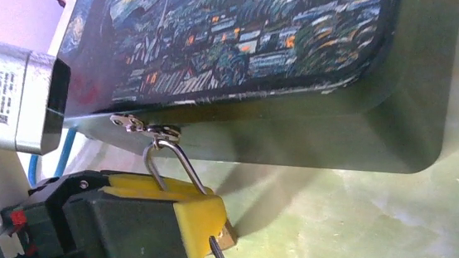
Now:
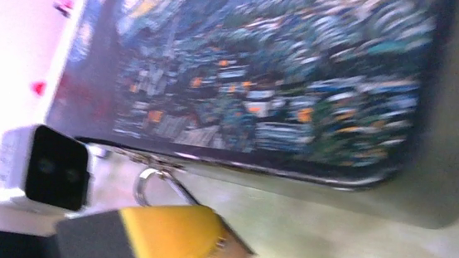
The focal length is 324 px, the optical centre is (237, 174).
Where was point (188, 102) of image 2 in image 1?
[183, 58]
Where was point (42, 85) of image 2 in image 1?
hidden
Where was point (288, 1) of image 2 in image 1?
out of view
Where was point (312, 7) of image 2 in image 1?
out of view
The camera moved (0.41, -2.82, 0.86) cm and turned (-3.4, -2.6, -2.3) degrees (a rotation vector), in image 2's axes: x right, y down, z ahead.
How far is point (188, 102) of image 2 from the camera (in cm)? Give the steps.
Same point in image 1: (183, 58)
Lens distortion: small
With the camera's turn undone = (183, 58) rotated by (3.4, 2.6, 2.3) degrees = (202, 35)
Disparity in y = 35 - 102 = -67 px
Pixels from centre = 35 - 174 = -139 px
Depth = (focal length × move down - pixels from centre × move ahead) / disparity = (324 × (-2.82) - (-139) × 0.86) / (-67) = (-913.68 - (-119.54)) / (-67) = -794.14 / (-67) = 11.9 cm
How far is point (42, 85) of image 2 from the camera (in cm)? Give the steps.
Same point in image 1: hidden, so can't triangulate
Estimated depth ≈ 63.9 cm
